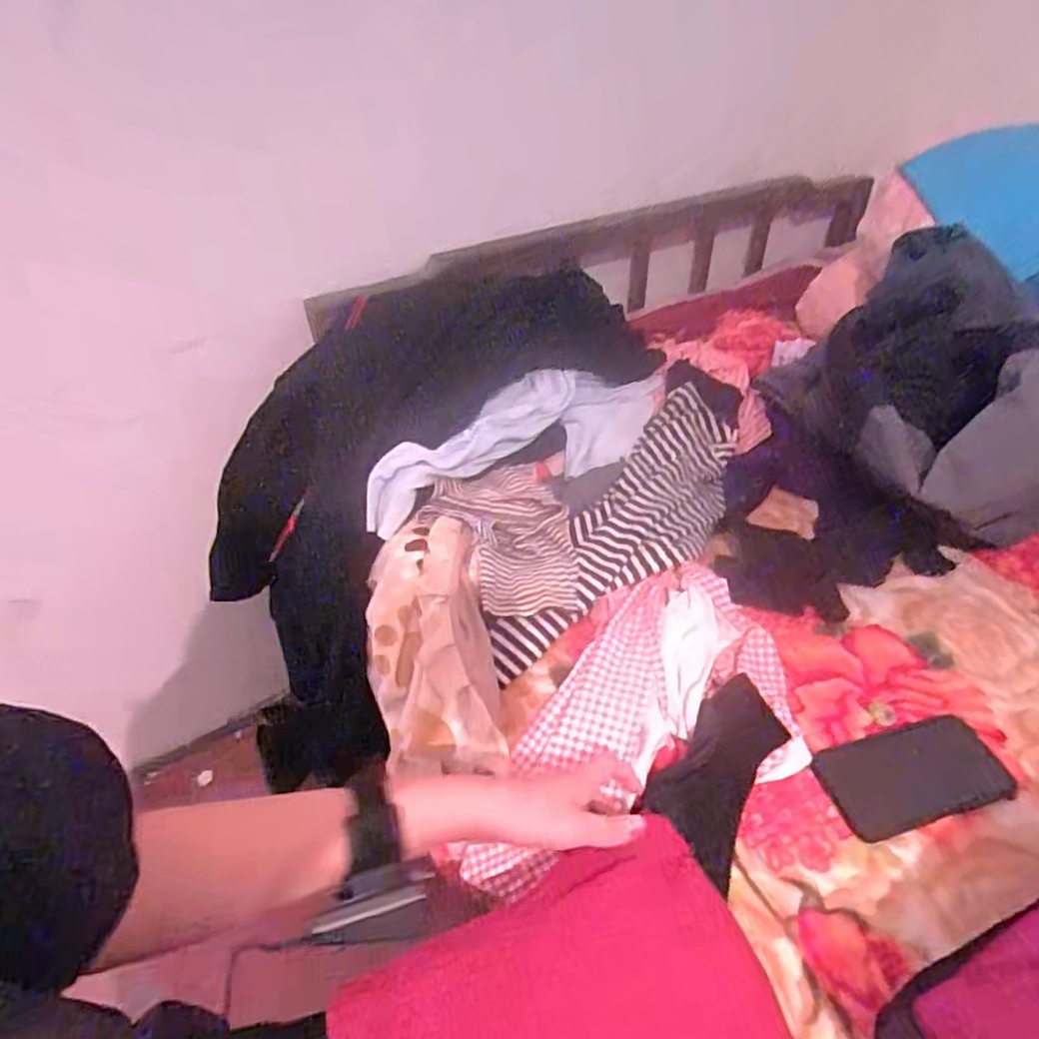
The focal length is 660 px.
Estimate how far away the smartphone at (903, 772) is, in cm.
57.9
